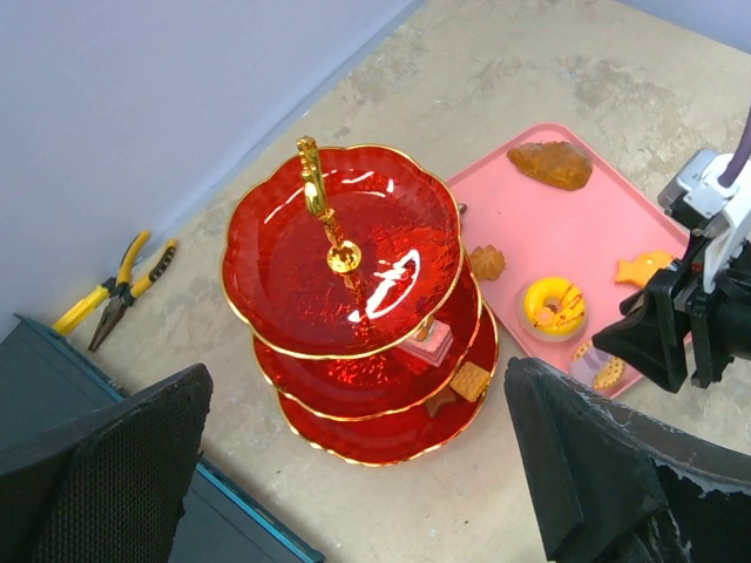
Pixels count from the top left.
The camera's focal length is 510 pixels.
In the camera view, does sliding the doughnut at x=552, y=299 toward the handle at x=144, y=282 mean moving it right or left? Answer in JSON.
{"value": "left"}

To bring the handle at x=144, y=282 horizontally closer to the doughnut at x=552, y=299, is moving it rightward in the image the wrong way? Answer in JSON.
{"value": "no"}

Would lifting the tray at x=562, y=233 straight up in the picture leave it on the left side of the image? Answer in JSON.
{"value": "no"}

